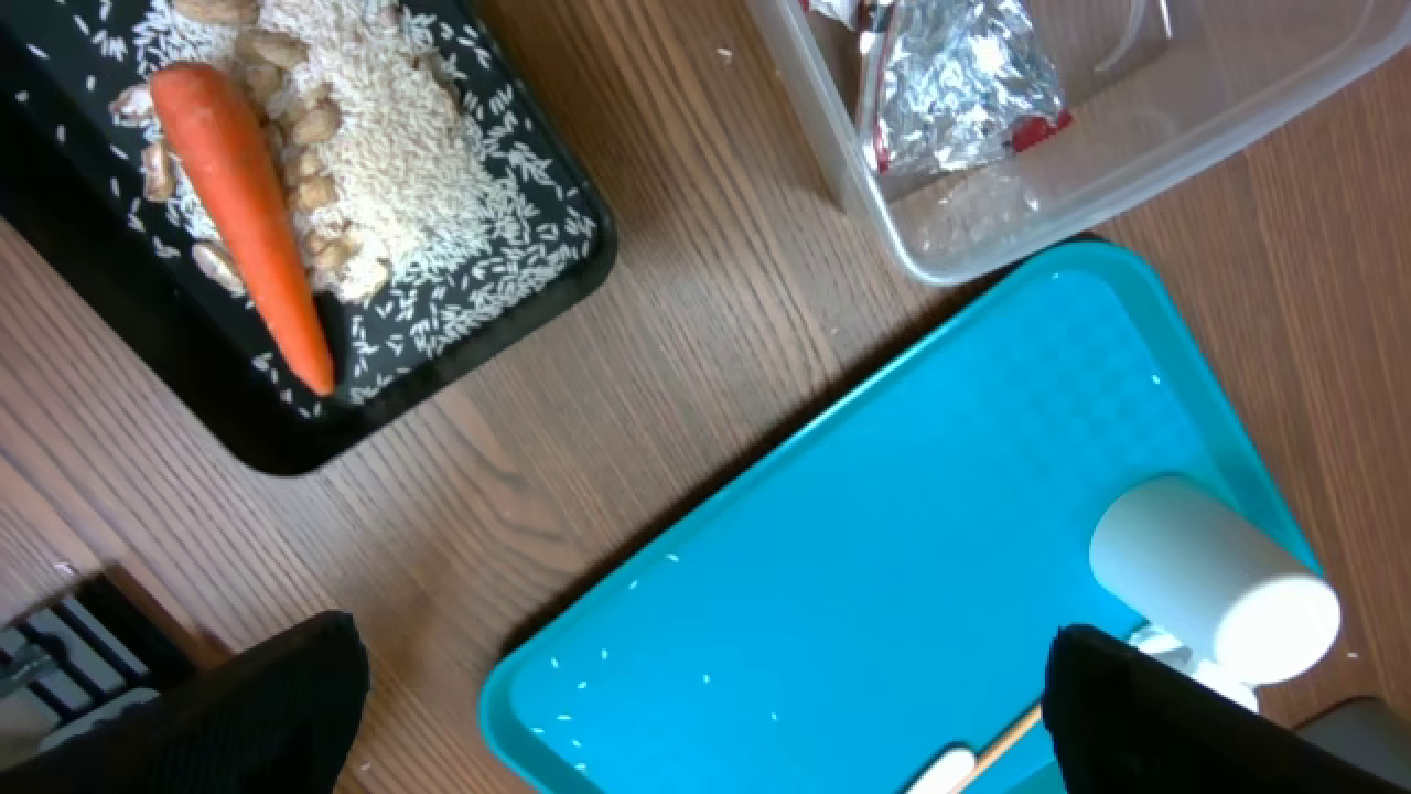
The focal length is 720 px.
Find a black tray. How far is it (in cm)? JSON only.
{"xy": [188, 327], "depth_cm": 30.3}
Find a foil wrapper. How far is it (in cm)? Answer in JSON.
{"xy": [962, 89], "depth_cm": 28.4}
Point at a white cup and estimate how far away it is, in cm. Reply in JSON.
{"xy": [1182, 559], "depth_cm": 33.9}
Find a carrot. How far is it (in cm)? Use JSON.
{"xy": [203, 111], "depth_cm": 25.2}
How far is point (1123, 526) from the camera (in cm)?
37.4
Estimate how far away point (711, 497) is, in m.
0.350
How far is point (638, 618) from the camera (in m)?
0.380
